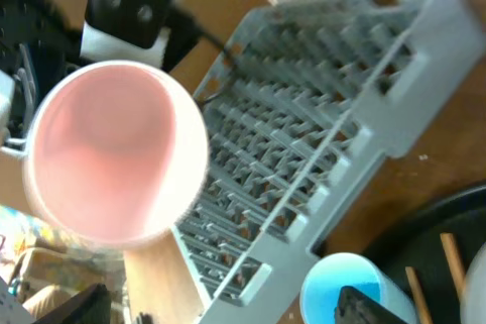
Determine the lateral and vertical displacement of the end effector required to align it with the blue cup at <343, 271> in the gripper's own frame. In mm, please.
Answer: 111 mm right, 127 mm down
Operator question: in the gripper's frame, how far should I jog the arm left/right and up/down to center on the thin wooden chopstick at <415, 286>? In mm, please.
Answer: 182 mm right, 145 mm down
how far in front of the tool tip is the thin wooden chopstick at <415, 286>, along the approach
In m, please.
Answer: 0.166 m
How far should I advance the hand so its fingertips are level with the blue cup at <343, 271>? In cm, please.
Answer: 16.6 cm
